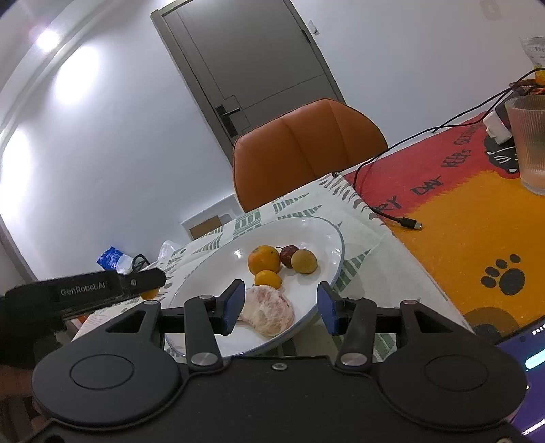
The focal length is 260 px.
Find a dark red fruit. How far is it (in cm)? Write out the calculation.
Pixel: (289, 255)
Edge pixels: (283, 265), (291, 245)
Size in the image = √((291 - 283)² + (265 - 245)²) = 22 px
Actual size ≈ 2.4 cm
Depth = focal length · actual size / size in the image = 260 · 2.4 / 22 = 28.4 cm
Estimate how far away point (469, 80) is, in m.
0.498
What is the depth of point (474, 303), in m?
0.142
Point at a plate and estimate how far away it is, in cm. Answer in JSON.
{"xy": [211, 272], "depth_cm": 32.5}
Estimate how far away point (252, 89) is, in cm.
151.6
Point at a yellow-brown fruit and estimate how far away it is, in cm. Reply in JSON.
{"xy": [304, 261], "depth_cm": 25.8}
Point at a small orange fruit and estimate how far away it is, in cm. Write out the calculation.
Pixel: (268, 278)
Edge pixels: (254, 276), (282, 281)
Size in the image = √((282 - 254)² + (281 - 276)²) = 28 px
Actual size ≈ 2.9 cm
Depth = focal length · actual size / size in the image = 260 · 2.9 / 28 = 26.9 cm
